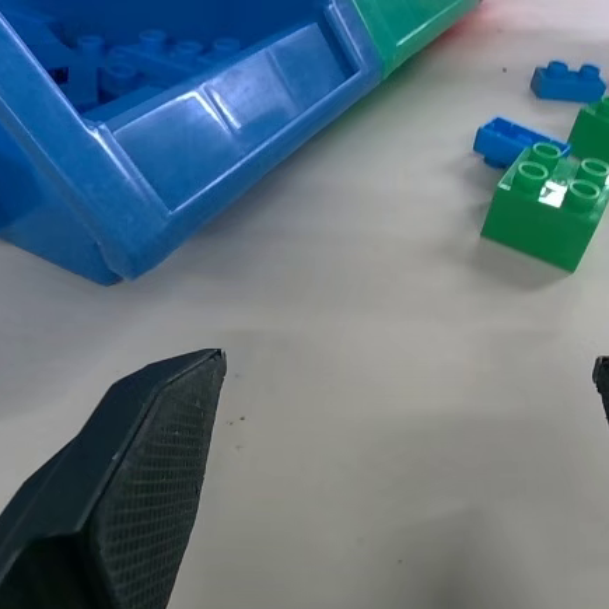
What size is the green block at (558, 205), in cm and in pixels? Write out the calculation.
Actual span ≈ 3.2 cm
Edge pixels: (501, 182), (598, 221)
Apparent span = √((598 - 501)² + (221 - 182)²) = 105 px
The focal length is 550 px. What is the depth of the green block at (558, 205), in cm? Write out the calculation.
Depth = focal length · actual span / apparent span = 550 · 3.2 / 105 = 16.8 cm
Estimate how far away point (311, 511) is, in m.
0.110
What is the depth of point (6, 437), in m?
0.116
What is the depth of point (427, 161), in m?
0.215
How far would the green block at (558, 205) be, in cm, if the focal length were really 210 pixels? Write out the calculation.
Depth = focal length · actual span / apparent span = 210 · 3.2 / 105 = 6.4 cm
